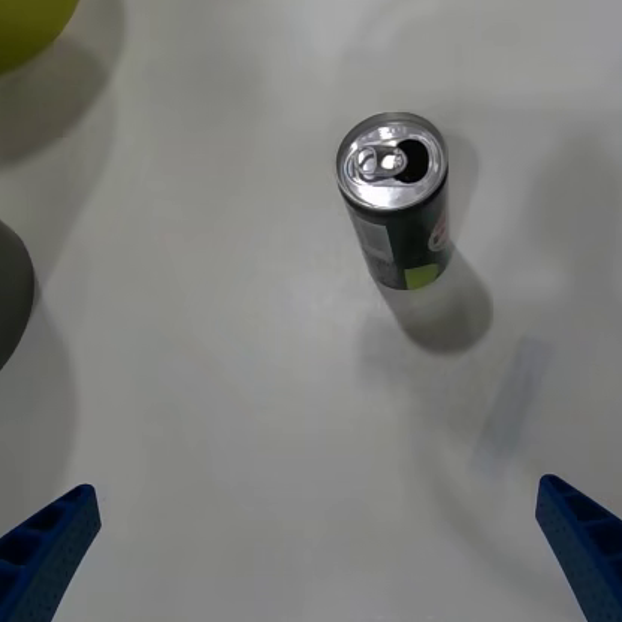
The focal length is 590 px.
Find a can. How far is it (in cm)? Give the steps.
Location: (393, 187)
Endpoints: (345, 202), (447, 199)
Span in the image = √((447 - 345)² + (202 - 199)²) = 102 px
True span ≈ 4.8 cm
Distance = focal length · true span / span in the image = 590 · 4.8 / 102 = 27.8 cm
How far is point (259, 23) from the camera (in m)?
0.447
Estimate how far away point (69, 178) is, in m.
0.442
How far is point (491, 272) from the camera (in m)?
0.351
